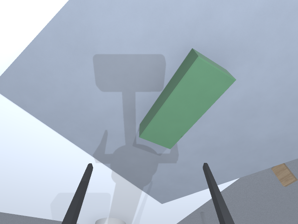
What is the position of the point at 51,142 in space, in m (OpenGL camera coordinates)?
(-0.163, -0.051, -0.274)

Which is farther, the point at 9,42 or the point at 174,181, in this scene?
the point at 174,181

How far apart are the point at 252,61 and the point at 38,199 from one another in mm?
510

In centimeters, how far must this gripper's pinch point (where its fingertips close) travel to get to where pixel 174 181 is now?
23.1

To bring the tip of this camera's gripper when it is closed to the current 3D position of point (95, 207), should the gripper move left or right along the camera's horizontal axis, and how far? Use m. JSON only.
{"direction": "left", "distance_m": 0.137}

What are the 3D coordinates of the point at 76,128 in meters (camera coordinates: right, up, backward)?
(-0.113, -0.026, -0.252)

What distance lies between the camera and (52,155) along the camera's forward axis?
0.965 feet

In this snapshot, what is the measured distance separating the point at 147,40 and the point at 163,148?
0.18 metres

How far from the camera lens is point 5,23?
0.17 metres

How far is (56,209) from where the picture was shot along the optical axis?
16.67 inches

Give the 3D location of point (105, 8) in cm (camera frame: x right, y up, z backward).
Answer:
(-4.2, 10.0, -15.9)

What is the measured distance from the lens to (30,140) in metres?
0.27

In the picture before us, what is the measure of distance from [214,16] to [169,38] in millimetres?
48

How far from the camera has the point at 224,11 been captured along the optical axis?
0.16 metres

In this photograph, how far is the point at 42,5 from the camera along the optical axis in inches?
6.27

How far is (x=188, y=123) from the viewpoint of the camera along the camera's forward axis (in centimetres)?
20.9

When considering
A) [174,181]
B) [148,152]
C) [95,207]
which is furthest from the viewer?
[95,207]

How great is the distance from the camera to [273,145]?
0.917ft

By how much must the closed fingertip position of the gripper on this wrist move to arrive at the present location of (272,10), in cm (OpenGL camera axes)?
(12.2, 14.7, -1.7)

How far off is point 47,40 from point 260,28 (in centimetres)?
22.7

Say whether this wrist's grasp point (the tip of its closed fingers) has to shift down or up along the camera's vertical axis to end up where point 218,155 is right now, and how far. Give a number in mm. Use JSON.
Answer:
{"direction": "down", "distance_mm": 32}

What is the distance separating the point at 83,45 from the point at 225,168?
31.8 cm

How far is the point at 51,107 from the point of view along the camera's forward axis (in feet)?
0.75

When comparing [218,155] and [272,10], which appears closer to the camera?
[272,10]

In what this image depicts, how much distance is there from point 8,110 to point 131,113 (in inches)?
6.92

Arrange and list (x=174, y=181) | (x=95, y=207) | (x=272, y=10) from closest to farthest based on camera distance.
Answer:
(x=272, y=10), (x=174, y=181), (x=95, y=207)

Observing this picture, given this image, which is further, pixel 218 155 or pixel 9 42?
pixel 218 155
